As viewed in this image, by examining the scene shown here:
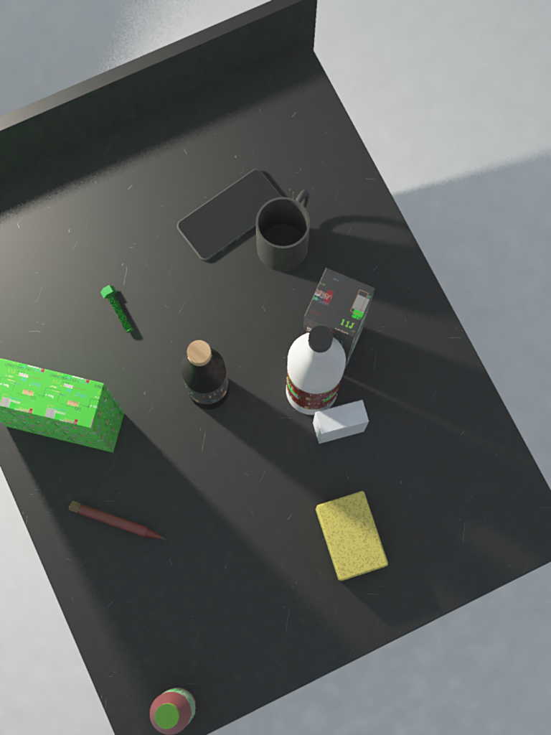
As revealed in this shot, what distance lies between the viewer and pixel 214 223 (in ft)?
5.477

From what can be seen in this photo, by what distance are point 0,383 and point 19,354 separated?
0.221m

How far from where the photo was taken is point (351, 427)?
1.534 m

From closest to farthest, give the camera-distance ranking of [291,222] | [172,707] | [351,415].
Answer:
[172,707] < [351,415] < [291,222]

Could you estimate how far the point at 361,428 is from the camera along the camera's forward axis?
61.95 inches

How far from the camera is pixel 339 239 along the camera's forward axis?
167.3 cm

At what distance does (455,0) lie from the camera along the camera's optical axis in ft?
8.934

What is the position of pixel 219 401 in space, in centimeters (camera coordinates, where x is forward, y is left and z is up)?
(158.2, 8.1, -4.9)

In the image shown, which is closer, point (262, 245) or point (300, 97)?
point (262, 245)

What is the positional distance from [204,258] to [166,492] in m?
0.358

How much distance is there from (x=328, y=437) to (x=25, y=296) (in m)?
0.505

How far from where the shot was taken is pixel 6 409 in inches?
56.02

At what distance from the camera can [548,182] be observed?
2.613 meters

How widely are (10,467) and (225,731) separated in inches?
39.55

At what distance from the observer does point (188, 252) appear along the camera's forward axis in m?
1.667

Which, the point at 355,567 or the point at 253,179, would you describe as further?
the point at 253,179

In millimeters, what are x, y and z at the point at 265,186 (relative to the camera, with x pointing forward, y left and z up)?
(1684, 15, 279)

